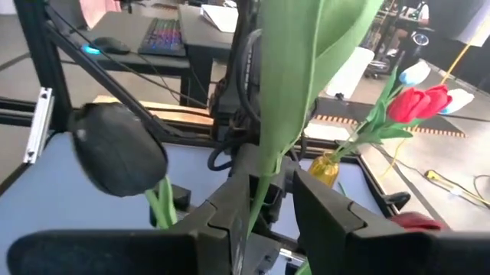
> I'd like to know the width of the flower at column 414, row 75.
1.3 in
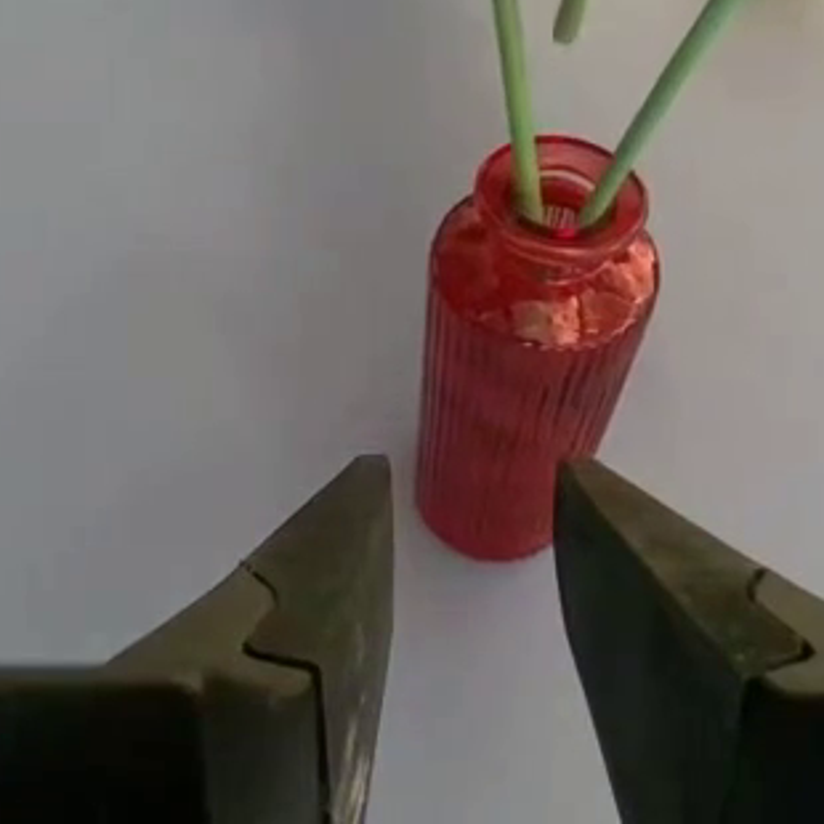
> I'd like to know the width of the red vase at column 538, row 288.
1.8 in
